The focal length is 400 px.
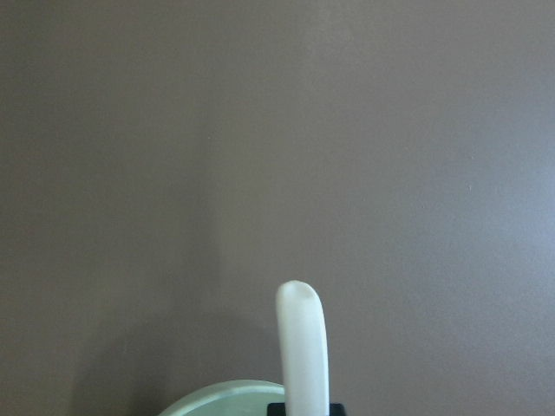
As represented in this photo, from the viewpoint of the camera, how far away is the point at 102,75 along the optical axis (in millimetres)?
232

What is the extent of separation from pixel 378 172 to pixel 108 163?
0.571 feet

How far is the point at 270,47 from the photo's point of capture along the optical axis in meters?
0.26

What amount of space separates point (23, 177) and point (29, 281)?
0.183ft

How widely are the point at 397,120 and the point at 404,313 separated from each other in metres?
0.14

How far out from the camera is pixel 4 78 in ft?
0.71

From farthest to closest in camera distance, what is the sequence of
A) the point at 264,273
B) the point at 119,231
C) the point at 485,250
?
the point at 485,250 > the point at 264,273 > the point at 119,231

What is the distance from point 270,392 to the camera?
0.22 metres

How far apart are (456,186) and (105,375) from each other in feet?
0.87

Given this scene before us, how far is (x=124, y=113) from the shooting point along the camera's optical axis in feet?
0.77

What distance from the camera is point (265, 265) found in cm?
25.2

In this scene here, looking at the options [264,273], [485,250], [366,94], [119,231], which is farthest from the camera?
[485,250]

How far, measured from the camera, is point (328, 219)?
267 millimetres

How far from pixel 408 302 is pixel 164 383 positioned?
0.545 ft

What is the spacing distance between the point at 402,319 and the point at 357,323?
0.03 meters

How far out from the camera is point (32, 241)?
216mm

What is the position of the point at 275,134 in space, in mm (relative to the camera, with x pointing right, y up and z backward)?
(-2, 49, -260)

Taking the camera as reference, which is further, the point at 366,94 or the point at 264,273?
the point at 366,94

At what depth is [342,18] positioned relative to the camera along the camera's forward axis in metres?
0.28

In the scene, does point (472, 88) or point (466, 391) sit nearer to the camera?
point (466, 391)

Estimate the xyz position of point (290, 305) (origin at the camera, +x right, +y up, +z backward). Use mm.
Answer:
(4, -34, -144)

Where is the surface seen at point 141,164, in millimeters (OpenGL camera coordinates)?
(-79, 27, -235)

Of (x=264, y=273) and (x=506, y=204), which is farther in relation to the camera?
(x=506, y=204)
